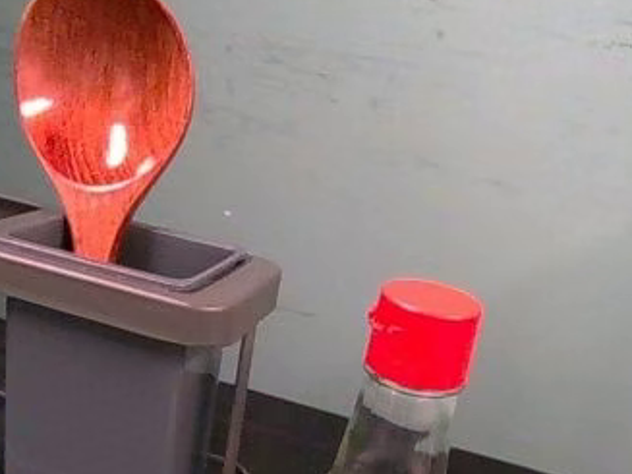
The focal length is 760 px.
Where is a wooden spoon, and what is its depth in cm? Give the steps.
Location: (101, 60)
Edge pixels: (20, 116), (190, 116)
Apparent size = 190 - 20 = 170 px
True size ≈ 5.6 cm
Distance = focal length × true size / apparent size = 760 × 5.6 / 170 = 25.0 cm
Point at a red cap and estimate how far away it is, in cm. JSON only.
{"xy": [424, 322], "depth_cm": 19.6}
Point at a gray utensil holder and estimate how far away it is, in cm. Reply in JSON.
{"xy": [111, 409], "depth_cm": 22.8}
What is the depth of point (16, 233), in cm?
22.8
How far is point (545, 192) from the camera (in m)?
0.71
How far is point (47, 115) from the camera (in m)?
0.25
